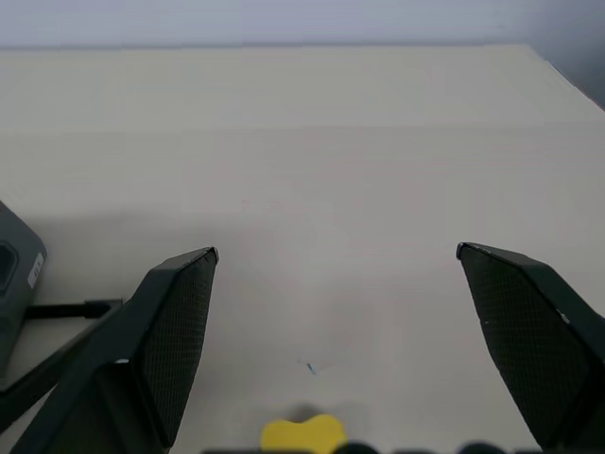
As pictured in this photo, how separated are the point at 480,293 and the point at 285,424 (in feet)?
0.373

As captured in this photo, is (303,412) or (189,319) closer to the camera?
(189,319)

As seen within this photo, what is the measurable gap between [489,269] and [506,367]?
0.87 inches

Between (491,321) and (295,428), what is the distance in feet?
0.367

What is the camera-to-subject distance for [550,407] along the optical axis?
0.068 metres

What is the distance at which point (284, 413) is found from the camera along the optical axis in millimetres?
179

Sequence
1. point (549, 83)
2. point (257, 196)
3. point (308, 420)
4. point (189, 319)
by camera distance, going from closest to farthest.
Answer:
point (189, 319) → point (308, 420) → point (257, 196) → point (549, 83)

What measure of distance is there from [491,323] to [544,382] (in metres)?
0.020

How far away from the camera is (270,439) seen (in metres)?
0.160

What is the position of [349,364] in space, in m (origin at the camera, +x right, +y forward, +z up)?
(0.027, 0.196, -0.073)

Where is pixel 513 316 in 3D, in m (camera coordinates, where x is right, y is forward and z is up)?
(0.046, 0.078, -0.019)

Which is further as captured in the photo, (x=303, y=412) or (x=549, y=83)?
(x=549, y=83)

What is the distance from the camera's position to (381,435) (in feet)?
0.563

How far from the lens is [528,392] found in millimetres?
74

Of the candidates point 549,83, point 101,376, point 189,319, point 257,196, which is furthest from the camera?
point 549,83

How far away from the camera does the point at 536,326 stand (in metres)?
0.071

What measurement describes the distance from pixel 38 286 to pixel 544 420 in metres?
0.255

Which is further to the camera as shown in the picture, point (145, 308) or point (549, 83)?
point (549, 83)

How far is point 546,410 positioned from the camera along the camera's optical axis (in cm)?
6.9

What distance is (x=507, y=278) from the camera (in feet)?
0.264

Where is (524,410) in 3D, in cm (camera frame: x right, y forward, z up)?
(4.7, 7.6, -3.8)

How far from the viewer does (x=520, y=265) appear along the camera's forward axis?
0.252ft
